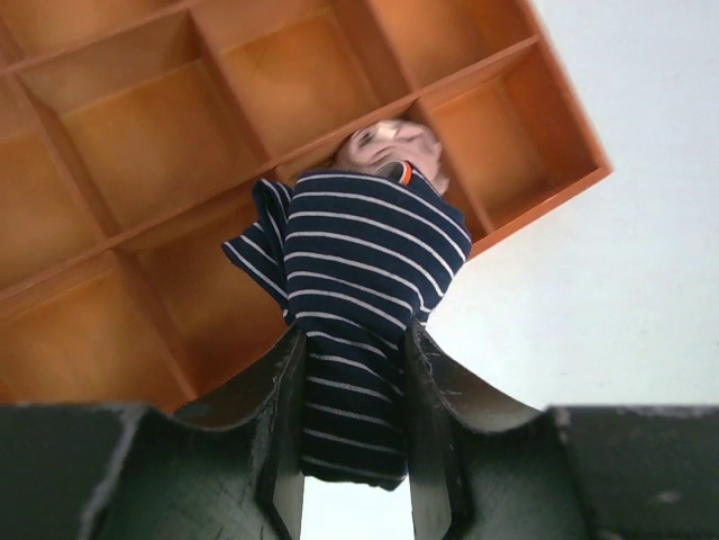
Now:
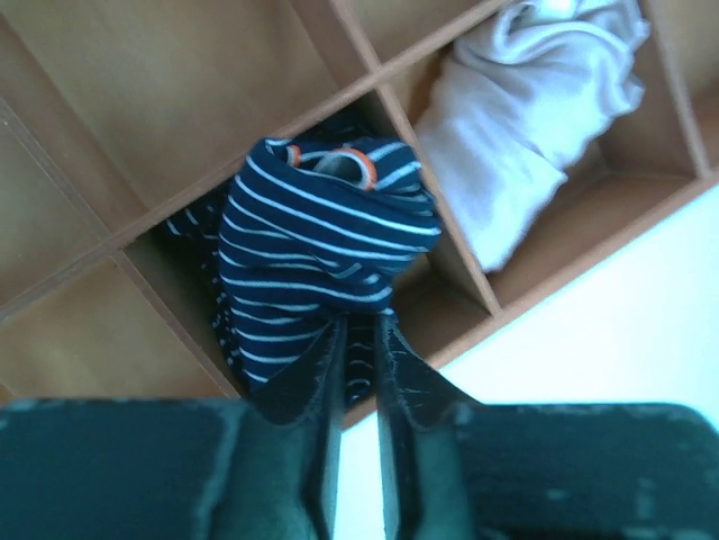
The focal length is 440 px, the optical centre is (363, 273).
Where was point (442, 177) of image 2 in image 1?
hidden
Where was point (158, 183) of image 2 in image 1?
[137, 224]
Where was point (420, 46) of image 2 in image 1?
[302, 145]
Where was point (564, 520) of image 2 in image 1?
on the gripper
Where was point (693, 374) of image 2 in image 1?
[529, 395]
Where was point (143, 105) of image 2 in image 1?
[137, 176]
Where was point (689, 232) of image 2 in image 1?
[505, 282]
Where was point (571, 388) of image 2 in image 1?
hidden
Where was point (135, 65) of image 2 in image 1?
[137, 153]
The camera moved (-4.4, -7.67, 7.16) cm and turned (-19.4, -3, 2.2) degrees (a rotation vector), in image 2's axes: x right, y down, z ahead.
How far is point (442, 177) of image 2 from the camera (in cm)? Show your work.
Same point in image 1: hidden, so can't triangulate
Estimated depth ≈ 16.4 cm
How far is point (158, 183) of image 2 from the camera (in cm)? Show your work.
Same point in image 1: (137, 224)
Lens distortion: small
Corrected for the turn = (137, 224) rotated by (19.4, 3, -2.2) degrees = (140, 74)
Shift in y = 74 - 183 = -109 px
Pixels from centre = 74 - 273 = -199 px
Depth = (focal length × move down - pixels from centre × move ahead) / shift = (440 × (-7.67) - (-199) × 7.16) / (-109) = (-3374.8 - (-1424.84)) / (-109) = -1949.96 / (-109) = 17.9 cm
